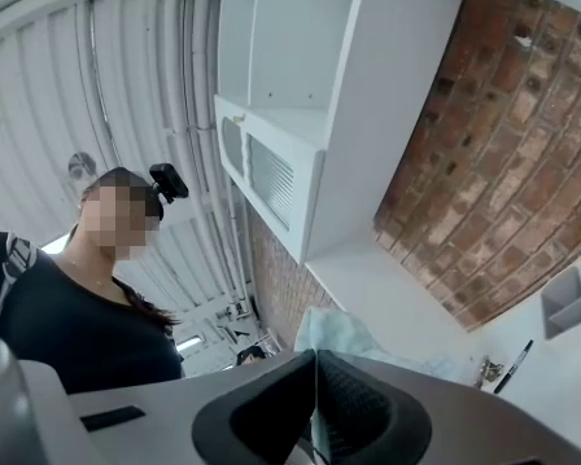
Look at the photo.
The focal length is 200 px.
Tell me how far into the scene the spot at (212,314) sits, measured from the camera. Measure in metres. Round it. Digits only.
Answer: 3.14
Tell me how far into the scene the spot at (394,102) sits, measured from the camera. Measure in metres. Round it. Digits only.
Answer: 0.29
Tell me how far into the scene the spot at (480,267) sits, measured from the camera. Measure in metres. Round it. Digits only.
Answer: 0.35
Tell me how far into the scene the spot at (234,276) sits, measured from the camera. Measure in metres. Round it. Digits only.
Answer: 2.53
